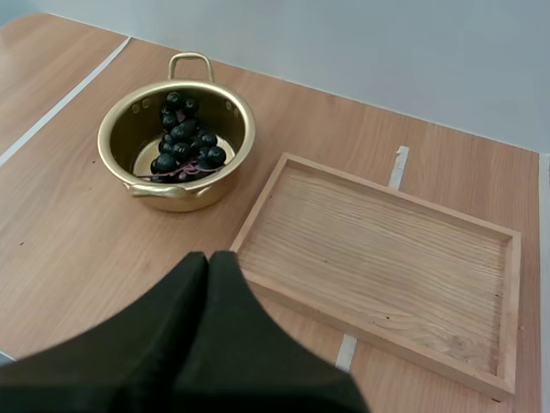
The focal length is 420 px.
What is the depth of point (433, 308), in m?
0.392
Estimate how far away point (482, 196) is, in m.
0.485
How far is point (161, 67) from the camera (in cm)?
63.8
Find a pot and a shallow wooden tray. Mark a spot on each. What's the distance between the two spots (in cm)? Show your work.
Pot: pixel (130, 130), depth: about 49.4 cm
Shallow wooden tray: pixel (413, 276), depth: about 41.2 cm
Difference in the image plane: about 33.5 cm
Depth difference = 49.4 - 41.2 = 8.2 cm
Total distance = sqrt(difference in the image plane^2 + depth difference^2) = sqrt(33.5^2 + 8.2^2) = 34.5 cm
